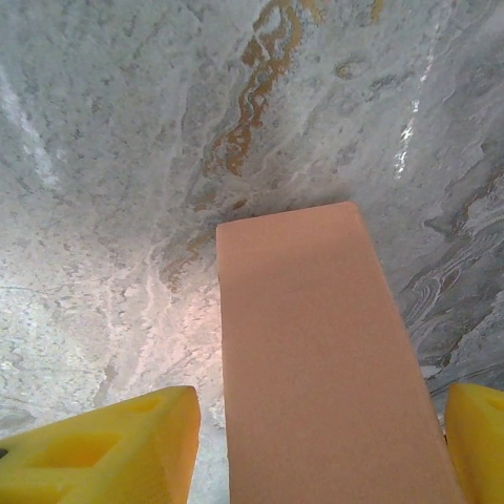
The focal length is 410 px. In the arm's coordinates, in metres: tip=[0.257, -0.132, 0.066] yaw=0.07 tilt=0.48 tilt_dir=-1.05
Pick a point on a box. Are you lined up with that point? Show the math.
Box: pixel (319, 357)
Where the gripper would land: (279, 230)
Error right in the picture ~ 0.001 m
Error up in the picture ~ 0.016 m, after correcting for the viewing angle (in raw pixels, the point is below the landing spot)
Picture right, in the arm's axes = (cos(yaw), sin(yaw)) = (cos(0.07), sin(0.07)) = (0.998, 0.070)
Picture up, in the arm's axes = (-sin(yaw), cos(yaw)) = (-0.070, 0.998)
Move = error right * picture right + error up * picture up = 0.001 * (0.998, 0.070) + 0.016 * (-0.070, 0.998) = (0.000, 0.016) m
Goal = tip + move = (0.257, -0.132) + (0.000, 0.016) = (0.257, -0.116) m
Length of the move = sqrt(0.000**2 + 0.016**2) = 0.016 m
Lined up (within 0.02 m)? 0.016 < 0.02, so yes
